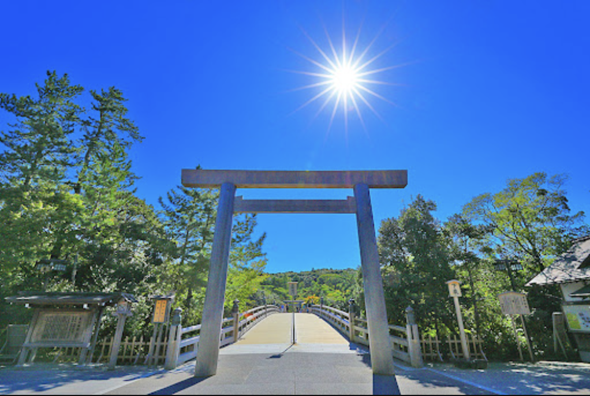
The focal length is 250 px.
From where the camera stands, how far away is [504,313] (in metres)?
8.45

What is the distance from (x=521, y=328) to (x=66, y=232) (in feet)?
67.2

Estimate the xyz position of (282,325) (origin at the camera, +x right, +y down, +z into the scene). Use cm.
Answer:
(-79, 811, 1572)

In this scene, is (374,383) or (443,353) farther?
(443,353)

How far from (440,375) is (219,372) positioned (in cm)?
537

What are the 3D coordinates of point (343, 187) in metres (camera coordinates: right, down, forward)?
(1.43, -0.30, 7.25)

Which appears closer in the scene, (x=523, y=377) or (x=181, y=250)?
(x=523, y=377)

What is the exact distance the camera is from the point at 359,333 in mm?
11109

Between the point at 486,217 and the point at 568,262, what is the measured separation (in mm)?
4355

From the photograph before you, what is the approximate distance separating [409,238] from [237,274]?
32.3 ft

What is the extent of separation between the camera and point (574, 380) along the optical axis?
19.5ft

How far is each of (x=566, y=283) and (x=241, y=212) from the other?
523 inches

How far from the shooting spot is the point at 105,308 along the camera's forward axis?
872 cm

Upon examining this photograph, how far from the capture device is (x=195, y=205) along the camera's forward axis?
504 inches

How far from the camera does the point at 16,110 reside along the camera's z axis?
1226cm

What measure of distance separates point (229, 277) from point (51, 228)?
27.5 feet

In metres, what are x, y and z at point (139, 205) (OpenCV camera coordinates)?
(-11.26, 0.56, 17.84)

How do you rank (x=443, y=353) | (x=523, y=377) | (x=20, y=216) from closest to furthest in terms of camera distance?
(x=523, y=377) < (x=443, y=353) < (x=20, y=216)

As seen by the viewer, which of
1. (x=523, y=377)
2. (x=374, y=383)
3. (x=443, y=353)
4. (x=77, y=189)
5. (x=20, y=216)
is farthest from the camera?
(x=77, y=189)

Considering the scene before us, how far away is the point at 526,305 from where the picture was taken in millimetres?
8500

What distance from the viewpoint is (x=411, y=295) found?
897 centimetres

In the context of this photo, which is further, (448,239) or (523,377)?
(448,239)

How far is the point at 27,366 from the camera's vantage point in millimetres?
7320
